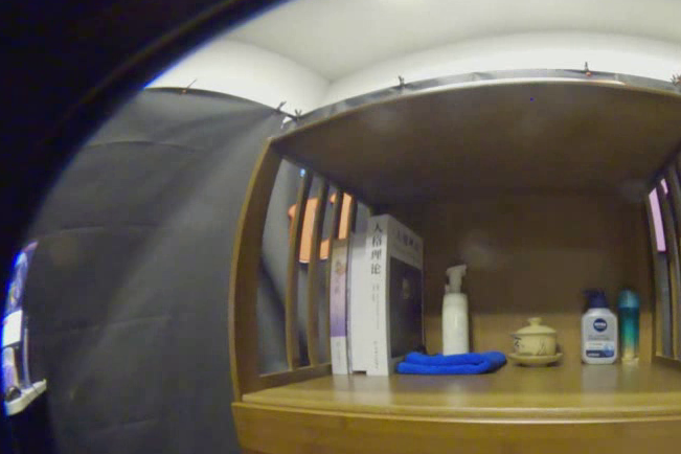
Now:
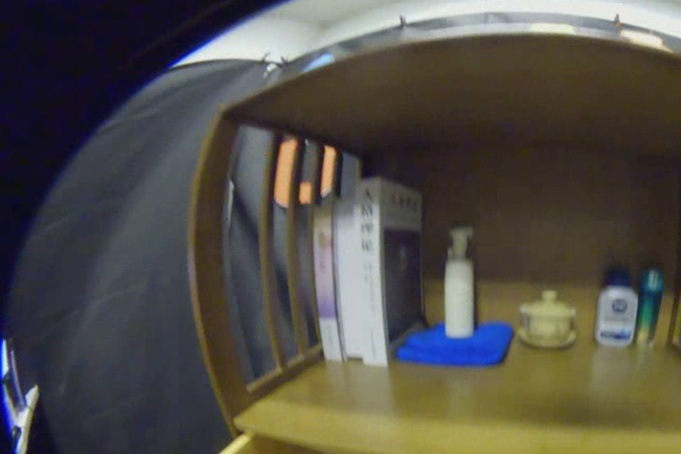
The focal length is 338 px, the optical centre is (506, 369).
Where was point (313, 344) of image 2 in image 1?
[323, 360]
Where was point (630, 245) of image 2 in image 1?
[606, 273]
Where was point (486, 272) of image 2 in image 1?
[479, 307]
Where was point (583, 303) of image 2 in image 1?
[567, 327]
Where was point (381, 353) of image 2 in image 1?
[383, 365]
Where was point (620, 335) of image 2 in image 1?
[605, 353]
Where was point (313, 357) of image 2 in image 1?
[322, 370]
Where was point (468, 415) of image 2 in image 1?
[454, 394]
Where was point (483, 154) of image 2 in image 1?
[473, 204]
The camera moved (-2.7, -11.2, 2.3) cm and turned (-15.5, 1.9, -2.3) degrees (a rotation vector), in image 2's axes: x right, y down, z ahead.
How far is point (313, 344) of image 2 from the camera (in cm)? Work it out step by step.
Match in image 1: (323, 360)
Lens distortion: too large to triangulate
Depth by eye ≈ 41.7 cm
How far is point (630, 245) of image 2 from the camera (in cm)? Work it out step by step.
Match in image 1: (606, 273)
Lens distortion: too large to triangulate
Depth by eye ≈ 47.6 cm
